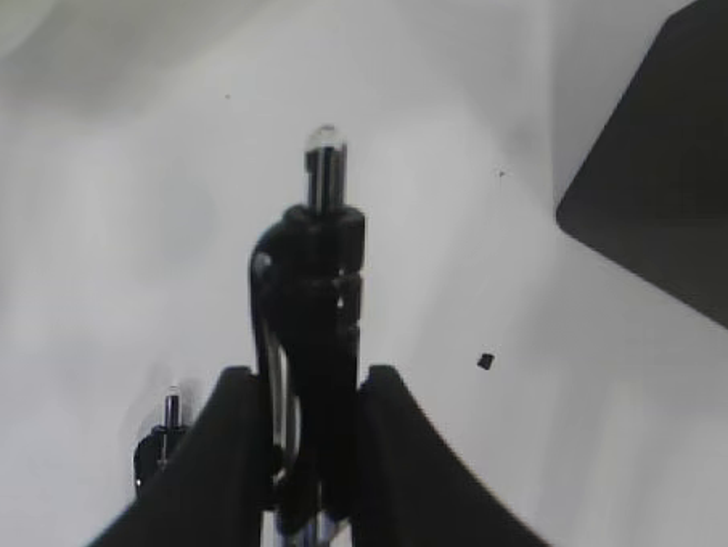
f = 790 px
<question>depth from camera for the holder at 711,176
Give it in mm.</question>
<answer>Roughly 156 millimeters from the viewpoint.</answer>
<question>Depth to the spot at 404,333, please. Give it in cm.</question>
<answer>Roughly 23.8 centimeters.</answer>
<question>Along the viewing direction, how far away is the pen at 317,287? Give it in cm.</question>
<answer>10.0 centimeters.</answer>
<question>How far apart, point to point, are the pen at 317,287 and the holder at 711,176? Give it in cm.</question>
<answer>They're about 9.3 centimeters apart.</answer>
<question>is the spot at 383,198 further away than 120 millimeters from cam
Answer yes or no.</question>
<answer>Yes.</answer>
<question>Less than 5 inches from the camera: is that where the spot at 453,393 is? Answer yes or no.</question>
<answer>No.</answer>
